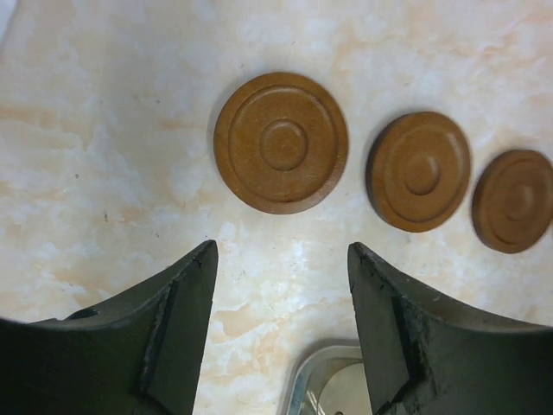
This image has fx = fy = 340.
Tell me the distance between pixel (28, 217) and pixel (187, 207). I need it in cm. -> Around 10.7 cm, point to point.
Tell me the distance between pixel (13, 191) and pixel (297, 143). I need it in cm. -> Around 20.3 cm, point to point.
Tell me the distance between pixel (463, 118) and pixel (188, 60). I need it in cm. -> Around 25.3 cm, point to point.
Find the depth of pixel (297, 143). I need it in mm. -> 270 mm from the camera.
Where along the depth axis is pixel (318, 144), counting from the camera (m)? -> Roughly 0.273 m.
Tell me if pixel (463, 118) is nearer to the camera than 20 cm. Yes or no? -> No.
